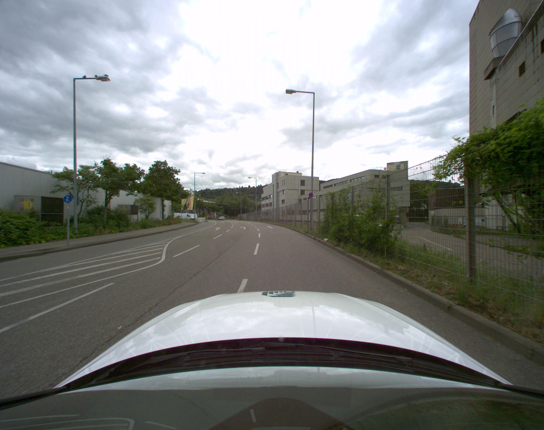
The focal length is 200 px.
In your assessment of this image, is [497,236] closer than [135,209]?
Yes

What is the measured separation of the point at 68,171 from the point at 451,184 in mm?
21912

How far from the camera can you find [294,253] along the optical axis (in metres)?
8.00

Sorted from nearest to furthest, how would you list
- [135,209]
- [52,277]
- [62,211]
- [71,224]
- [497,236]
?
[497,236] → [52,277] → [62,211] → [71,224] → [135,209]

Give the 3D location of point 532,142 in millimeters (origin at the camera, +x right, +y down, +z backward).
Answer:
(3155, -865, -2500)

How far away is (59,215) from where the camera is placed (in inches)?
562

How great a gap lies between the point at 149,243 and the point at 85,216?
472 inches

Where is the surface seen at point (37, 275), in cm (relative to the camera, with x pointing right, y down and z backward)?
(-644, 166, -551)

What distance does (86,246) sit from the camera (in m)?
11.5

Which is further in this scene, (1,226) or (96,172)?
(96,172)

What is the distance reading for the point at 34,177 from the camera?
46.4 feet

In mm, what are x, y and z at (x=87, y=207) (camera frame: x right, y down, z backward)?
(-15319, -502, -16546)

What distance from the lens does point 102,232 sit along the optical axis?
16544mm

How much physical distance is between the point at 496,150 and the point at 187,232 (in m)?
22.2

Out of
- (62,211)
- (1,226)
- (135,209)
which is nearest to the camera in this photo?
(1,226)

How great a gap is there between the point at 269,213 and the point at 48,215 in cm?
2976

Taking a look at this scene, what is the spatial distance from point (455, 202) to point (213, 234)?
16.7 m

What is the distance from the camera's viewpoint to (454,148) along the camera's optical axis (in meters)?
3.46

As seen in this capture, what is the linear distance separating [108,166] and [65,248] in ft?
31.8

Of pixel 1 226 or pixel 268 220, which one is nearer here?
pixel 1 226

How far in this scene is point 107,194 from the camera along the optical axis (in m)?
18.5

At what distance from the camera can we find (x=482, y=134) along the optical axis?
313 centimetres

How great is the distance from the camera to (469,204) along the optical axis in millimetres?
3470
